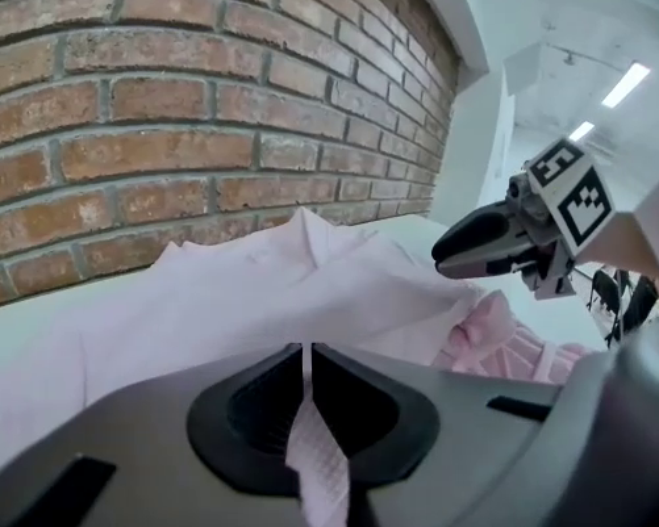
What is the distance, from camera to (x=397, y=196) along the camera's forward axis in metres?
0.58

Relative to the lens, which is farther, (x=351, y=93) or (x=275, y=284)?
(x=351, y=93)

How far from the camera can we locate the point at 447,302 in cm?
25.6

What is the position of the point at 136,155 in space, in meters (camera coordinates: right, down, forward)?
(-0.211, -0.118, 0.138)

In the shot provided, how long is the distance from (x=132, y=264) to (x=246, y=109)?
10.13 inches

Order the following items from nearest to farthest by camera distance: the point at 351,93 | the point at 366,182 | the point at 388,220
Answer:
the point at 351,93 < the point at 366,182 < the point at 388,220

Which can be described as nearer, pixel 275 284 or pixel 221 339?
pixel 221 339

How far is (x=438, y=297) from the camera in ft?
0.88

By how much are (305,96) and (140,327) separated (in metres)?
0.38

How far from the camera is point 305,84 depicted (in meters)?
0.23

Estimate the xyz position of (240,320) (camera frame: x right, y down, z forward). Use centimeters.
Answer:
(-9.0, 5.9, 18.6)

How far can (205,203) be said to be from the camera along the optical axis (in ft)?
0.73

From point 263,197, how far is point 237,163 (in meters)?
0.07

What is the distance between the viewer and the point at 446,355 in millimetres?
180

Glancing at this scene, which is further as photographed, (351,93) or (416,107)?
(416,107)

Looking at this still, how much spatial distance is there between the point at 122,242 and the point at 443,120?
3.249 ft

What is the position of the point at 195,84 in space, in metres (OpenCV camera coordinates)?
(-0.148, -0.206, 0.143)

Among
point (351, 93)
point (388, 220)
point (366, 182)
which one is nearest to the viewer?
point (351, 93)

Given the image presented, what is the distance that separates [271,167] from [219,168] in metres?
0.08

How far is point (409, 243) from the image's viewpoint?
18.54 inches

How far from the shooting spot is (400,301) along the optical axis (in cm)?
25.1

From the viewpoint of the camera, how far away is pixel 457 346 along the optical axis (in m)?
0.19

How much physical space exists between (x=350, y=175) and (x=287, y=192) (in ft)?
0.53
